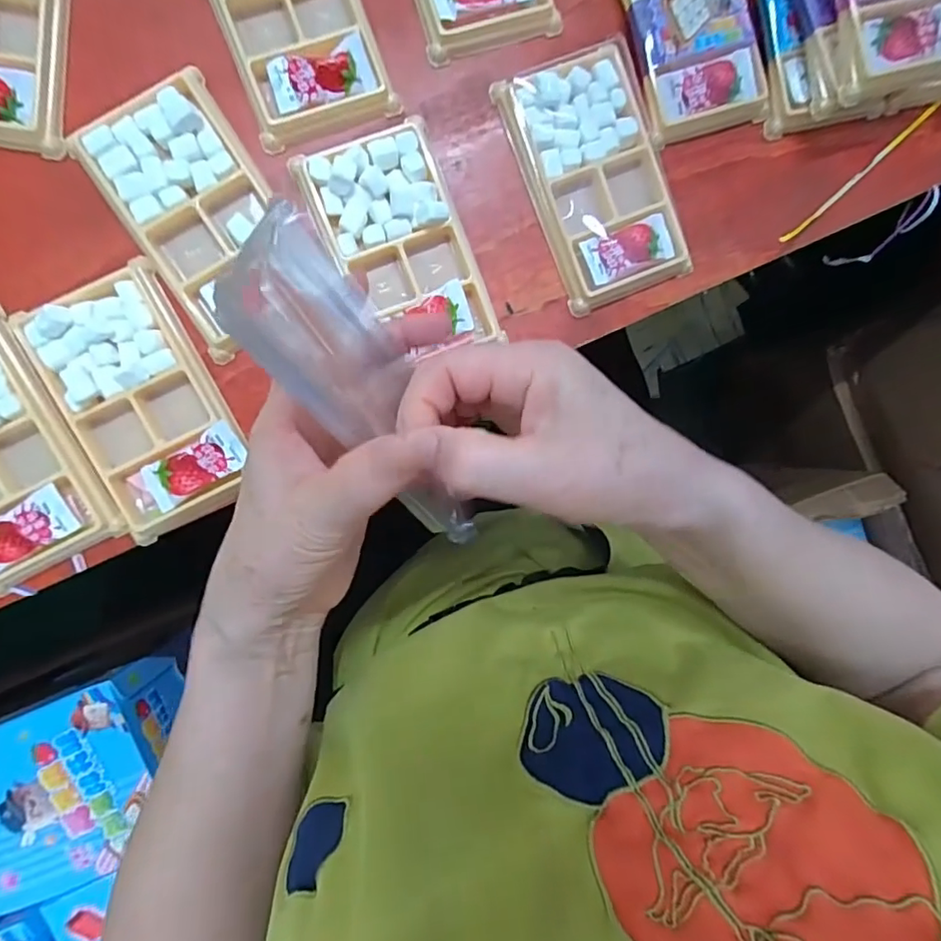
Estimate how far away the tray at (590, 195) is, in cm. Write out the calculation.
Opposite edges: (554, 61), (639, 291)
Physical size ≈ 14.4 cm
Size in the image = √((639 − 554)² + (291 − 61)²) = 245 px
Focal length ≈ 550 px
Distance = focal length × physical size ÷ size in the image = 550 × 14.4 ÷ 245 = 32.3 cm
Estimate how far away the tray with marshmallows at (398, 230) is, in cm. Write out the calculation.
Opposite edges: (375, 131), (458, 343)
Physical size ≈ 12.8 cm
Size in the image = √((458 − 375)² + (343 − 131)²) = 228 px
Distance = focal length × physical size ÷ size in the image = 550 × 12.8 ÷ 228 = 30.9 cm
